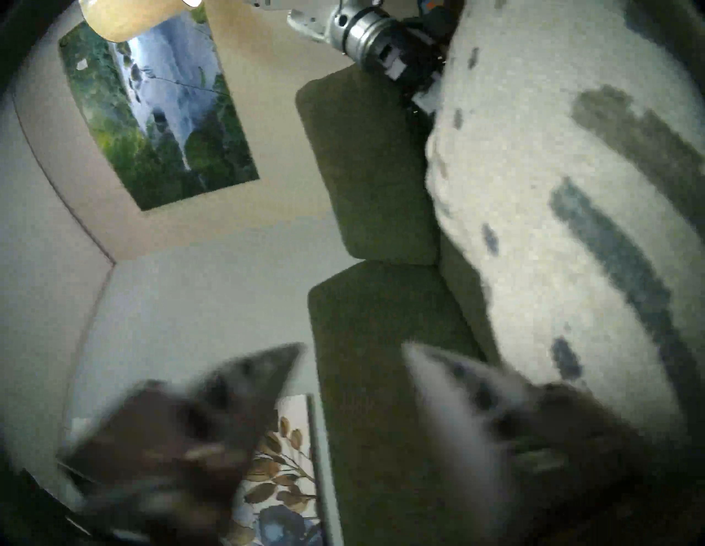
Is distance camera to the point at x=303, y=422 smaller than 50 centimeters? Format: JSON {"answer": false}
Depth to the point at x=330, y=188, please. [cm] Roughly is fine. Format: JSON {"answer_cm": 68}
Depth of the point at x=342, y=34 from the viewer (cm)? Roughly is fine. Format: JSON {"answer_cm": 29}
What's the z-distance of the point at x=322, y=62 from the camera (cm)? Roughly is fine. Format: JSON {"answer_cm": 121}
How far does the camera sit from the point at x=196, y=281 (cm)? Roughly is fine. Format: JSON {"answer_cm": 154}
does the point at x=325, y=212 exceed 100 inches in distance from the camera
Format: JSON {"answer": false}
